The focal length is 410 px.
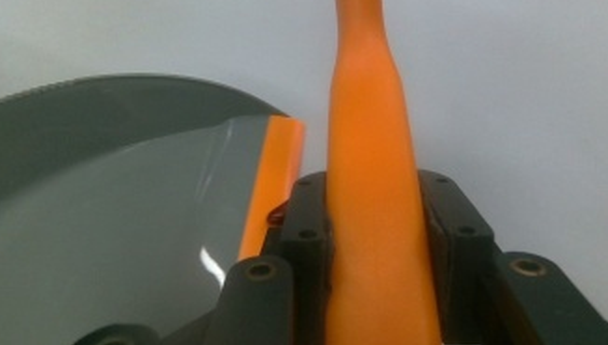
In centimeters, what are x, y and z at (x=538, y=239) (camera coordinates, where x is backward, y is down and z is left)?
(-15.1, 2.6, -9.2)

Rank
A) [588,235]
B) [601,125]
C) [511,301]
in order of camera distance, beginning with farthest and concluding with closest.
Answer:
[601,125] > [588,235] > [511,301]

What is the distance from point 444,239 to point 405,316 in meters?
0.016

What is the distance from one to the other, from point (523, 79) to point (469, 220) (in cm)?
16.4

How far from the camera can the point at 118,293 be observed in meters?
0.155

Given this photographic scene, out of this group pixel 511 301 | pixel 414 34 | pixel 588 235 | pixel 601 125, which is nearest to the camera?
pixel 511 301

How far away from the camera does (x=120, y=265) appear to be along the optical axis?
162 mm

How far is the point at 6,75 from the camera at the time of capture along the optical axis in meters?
0.246

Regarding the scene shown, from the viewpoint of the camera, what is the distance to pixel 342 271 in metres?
0.082

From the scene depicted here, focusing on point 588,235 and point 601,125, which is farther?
point 601,125

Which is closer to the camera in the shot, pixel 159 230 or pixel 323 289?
pixel 323 289

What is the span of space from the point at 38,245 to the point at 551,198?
21.1 centimetres

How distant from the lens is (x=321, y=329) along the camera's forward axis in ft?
0.260

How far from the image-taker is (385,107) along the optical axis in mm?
123

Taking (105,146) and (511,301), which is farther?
(105,146)

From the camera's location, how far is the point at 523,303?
0.192 feet

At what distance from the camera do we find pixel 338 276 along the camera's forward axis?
0.082 metres

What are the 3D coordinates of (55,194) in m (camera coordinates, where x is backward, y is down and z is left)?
(-0.185, 0.010, 0.108)

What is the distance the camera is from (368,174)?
9.8 centimetres

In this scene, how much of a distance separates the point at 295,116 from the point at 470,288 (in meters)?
0.143

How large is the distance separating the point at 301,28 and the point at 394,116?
15.3 centimetres

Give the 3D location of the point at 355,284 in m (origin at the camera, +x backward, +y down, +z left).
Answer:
(-0.080, 0.022, -0.010)

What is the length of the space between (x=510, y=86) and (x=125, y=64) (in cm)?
21.4
